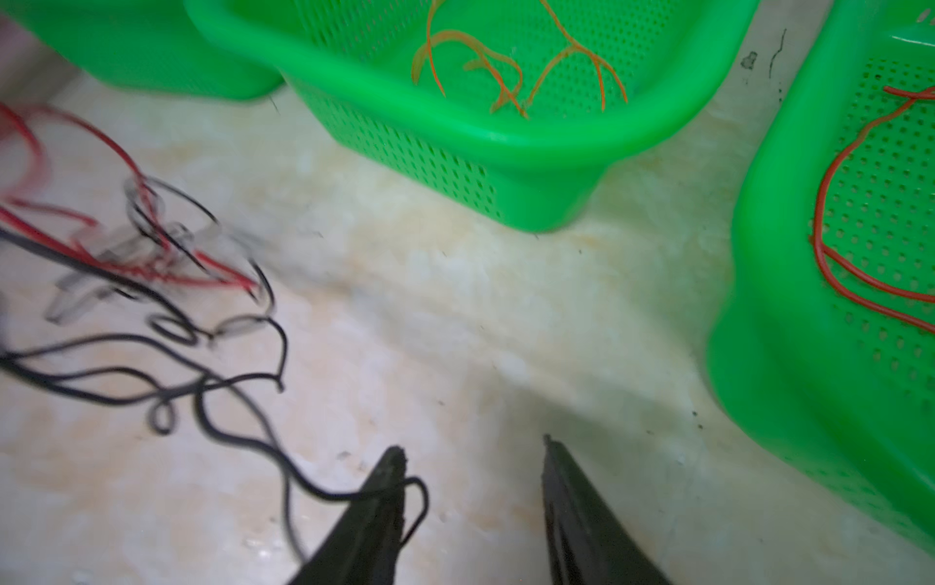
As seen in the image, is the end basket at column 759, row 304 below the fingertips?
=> no
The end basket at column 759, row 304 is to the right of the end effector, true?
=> yes
